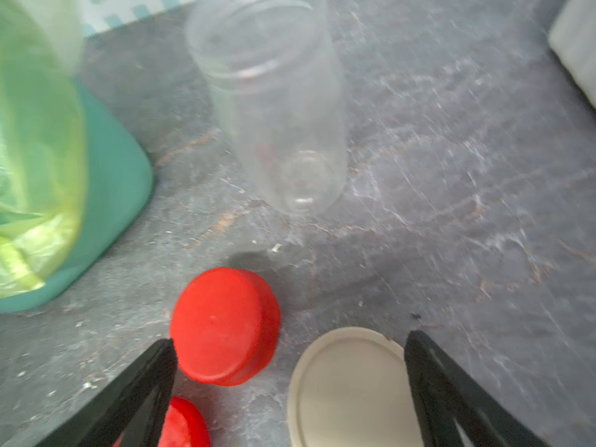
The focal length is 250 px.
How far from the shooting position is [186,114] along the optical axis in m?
0.285

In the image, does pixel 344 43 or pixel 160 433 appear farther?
pixel 344 43

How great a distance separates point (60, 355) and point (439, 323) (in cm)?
29.4

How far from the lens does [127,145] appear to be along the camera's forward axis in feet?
0.745

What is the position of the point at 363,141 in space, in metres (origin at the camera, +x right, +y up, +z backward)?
(0.057, 0.067, -0.222)

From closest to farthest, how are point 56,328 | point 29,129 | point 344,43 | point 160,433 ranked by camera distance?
point 160,433, point 29,129, point 56,328, point 344,43

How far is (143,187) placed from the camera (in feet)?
0.772

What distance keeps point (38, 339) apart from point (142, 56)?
0.359 metres

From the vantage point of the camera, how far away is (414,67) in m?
0.242

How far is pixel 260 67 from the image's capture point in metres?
0.095

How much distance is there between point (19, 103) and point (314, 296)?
0.199 metres

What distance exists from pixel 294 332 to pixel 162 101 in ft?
0.991

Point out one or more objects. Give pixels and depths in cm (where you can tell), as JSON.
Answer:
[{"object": "empty clear jar", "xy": [273, 104]}, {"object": "beige lid", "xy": [351, 387], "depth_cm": 15.2}]

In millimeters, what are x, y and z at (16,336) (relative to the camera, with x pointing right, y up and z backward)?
(-258, -97, -218)

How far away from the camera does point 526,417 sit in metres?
0.139

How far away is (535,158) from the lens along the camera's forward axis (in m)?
0.188

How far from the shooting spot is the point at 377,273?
0.179m

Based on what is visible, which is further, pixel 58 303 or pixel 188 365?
pixel 58 303
